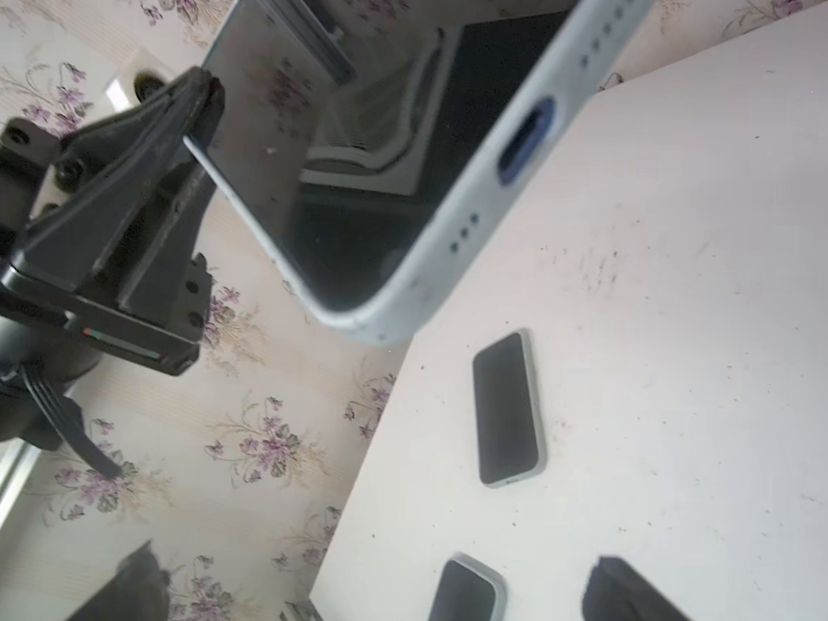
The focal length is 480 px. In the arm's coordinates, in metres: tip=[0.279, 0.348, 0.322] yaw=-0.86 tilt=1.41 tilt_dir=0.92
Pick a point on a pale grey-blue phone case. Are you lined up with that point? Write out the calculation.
Pale grey-blue phone case: at (588, 83)
Spot straight below the gripper: below the picture
Gap right in the picture ≈ 0.081 m
Gap up in the picture ≈ 0.031 m
Picture right, in the arm's axes = (cos(yaw), sin(yaw)) = (cos(-0.86), sin(-0.86)) = (0.652, -0.758)
Picture up, in the arm's axes = (-sin(yaw), cos(yaw)) = (0.758, 0.652)
Move = gap right · picture right + gap up · picture up = 0.081 · (0.652, -0.758) + 0.031 · (0.758, 0.652) = (0.076, -0.041) m
Target = tip + move = (0.279, 0.348) + (0.076, -0.041) = (0.355, 0.307) m
Distance to move = √(0.076² + (-0.041)²) = 0.086 m
Lined up (within 0.02 m)? 0.086 ≥ 0.02, so no
